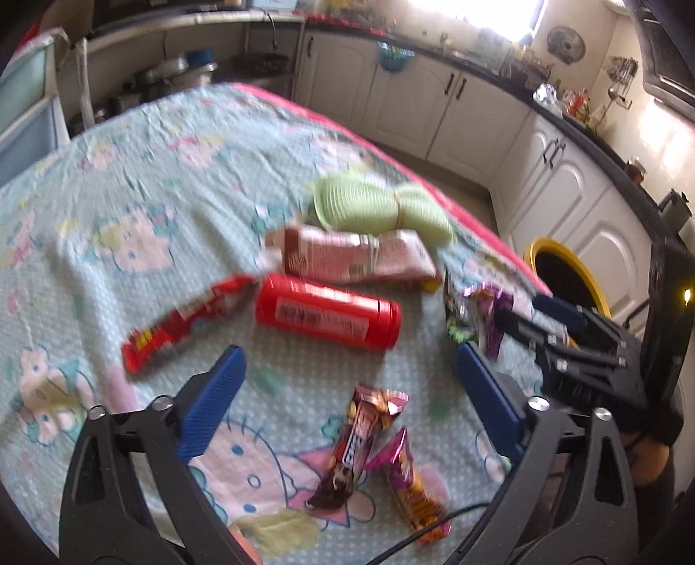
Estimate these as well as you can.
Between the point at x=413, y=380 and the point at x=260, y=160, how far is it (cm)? 27.5
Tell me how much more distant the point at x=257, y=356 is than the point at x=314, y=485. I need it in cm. 4.0
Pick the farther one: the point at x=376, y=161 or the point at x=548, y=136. point at x=548, y=136
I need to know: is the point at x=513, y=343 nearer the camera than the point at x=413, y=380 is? No.
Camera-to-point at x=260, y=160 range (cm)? 27.9
